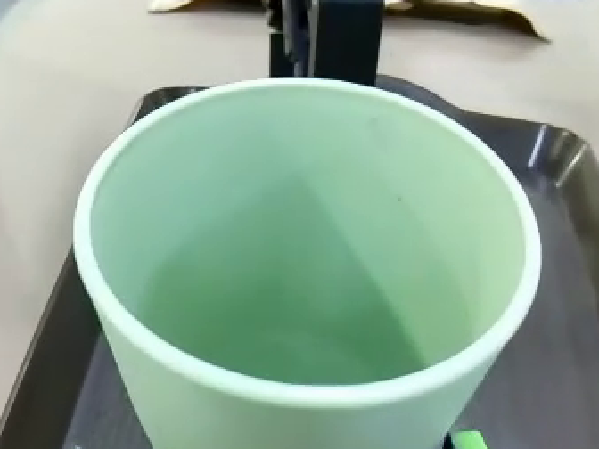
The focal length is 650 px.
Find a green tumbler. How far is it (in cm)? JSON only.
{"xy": [307, 346], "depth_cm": 19.8}
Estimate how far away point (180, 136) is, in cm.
14.3
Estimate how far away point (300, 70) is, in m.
0.276
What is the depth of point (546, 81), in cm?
47.1
